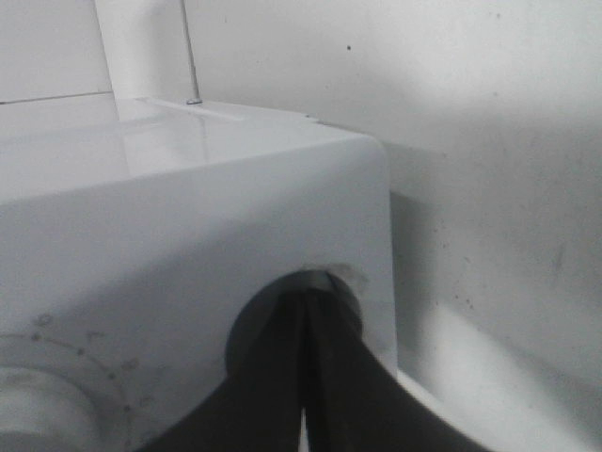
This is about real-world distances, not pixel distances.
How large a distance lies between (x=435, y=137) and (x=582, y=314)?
5.3 centimetres

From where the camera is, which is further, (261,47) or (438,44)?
(261,47)

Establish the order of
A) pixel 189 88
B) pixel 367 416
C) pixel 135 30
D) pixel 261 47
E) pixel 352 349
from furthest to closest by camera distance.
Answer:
1. pixel 135 30
2. pixel 189 88
3. pixel 261 47
4. pixel 352 349
5. pixel 367 416

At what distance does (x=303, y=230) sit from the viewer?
0.104 metres

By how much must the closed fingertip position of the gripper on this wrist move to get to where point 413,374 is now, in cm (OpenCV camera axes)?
(3.7, 2.3, 3.4)

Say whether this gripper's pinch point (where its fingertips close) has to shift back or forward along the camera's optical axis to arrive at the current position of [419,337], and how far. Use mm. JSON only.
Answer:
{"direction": "forward", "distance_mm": 27}

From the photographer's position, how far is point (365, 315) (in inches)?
4.62

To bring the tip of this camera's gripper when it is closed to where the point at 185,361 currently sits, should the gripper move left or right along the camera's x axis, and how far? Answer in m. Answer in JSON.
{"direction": "left", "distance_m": 0.024}

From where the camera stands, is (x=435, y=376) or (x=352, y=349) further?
(x=435, y=376)

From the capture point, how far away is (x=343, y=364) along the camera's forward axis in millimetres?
83

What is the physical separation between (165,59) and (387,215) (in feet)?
1.145

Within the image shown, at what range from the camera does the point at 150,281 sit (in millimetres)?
91

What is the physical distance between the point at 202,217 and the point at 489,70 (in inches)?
2.70

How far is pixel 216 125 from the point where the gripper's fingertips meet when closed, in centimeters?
7.3

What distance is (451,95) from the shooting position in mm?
114

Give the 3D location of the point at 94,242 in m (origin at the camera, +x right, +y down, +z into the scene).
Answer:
(-0.037, 0.006, 0.086)

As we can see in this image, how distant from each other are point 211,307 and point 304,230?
0.026 metres

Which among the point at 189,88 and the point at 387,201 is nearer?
the point at 387,201

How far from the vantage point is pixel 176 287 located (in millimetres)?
94

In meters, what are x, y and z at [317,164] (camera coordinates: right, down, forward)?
(0.004, -0.010, 0.103)

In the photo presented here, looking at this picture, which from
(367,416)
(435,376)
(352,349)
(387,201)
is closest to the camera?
(367,416)

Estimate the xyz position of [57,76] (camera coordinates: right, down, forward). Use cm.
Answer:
(-40.8, -22.0, 79.6)

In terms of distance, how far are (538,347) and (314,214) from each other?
0.058 m

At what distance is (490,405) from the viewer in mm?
125

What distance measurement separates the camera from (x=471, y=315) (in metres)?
0.124

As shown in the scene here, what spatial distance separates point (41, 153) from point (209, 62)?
18.1 cm

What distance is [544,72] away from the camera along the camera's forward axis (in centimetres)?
9.1
